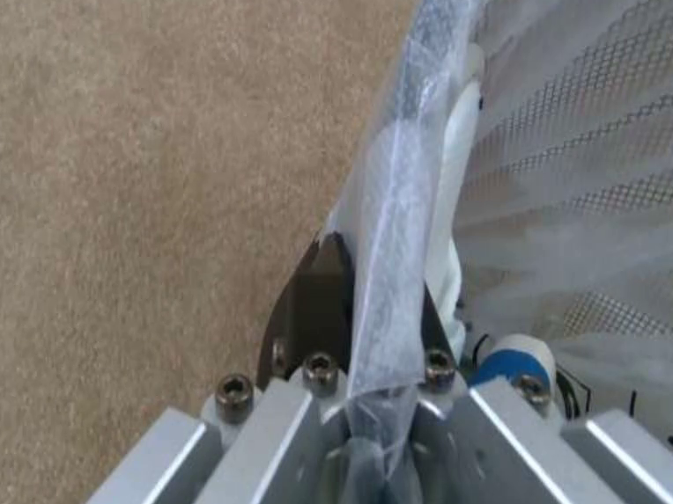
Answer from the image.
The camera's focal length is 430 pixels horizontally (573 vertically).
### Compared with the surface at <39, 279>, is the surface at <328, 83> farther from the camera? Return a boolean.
true

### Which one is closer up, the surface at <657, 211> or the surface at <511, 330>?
the surface at <657, 211>

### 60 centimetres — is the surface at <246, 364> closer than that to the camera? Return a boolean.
true

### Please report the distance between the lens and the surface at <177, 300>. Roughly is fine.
34 centimetres

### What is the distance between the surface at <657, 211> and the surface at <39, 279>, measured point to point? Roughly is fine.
39 centimetres

